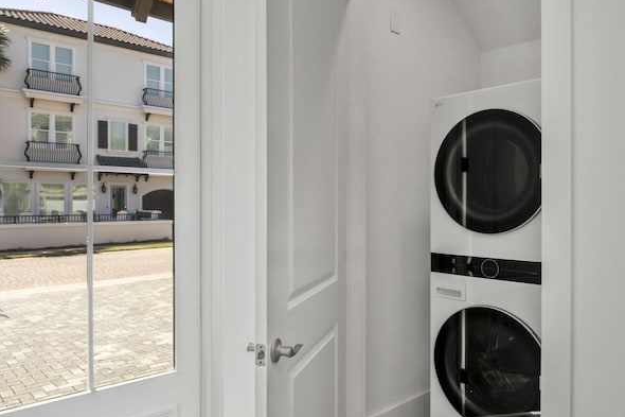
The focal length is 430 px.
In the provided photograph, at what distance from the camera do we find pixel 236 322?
1.25 m

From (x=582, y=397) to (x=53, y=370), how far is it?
1316mm

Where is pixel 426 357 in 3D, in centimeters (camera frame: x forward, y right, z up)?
(241, 64, -83)

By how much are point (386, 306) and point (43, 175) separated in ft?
5.22

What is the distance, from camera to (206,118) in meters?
1.39

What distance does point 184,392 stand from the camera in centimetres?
137

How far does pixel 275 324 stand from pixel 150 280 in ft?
1.65

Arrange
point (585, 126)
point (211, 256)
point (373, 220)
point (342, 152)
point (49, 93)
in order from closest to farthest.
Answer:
point (585, 126) < point (49, 93) < point (211, 256) < point (342, 152) < point (373, 220)

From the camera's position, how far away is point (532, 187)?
5.39ft

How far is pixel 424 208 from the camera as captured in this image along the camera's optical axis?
2400 mm

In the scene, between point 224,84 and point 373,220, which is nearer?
point 224,84

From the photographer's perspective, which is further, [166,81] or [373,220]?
[373,220]

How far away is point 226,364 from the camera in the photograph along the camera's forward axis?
120 cm

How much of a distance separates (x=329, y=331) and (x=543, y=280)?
0.77 meters

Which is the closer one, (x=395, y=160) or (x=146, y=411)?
(x=146, y=411)

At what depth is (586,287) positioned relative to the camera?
962mm

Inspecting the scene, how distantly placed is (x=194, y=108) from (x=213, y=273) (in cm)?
53

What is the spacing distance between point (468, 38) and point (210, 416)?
2565 millimetres

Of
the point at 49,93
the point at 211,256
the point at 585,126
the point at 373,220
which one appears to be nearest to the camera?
the point at 585,126

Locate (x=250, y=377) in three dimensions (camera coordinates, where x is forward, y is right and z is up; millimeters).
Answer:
(1053, -150, -408)

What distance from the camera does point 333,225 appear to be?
1582 mm

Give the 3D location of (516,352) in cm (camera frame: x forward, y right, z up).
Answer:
(172, 82, -58)

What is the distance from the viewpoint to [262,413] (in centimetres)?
100
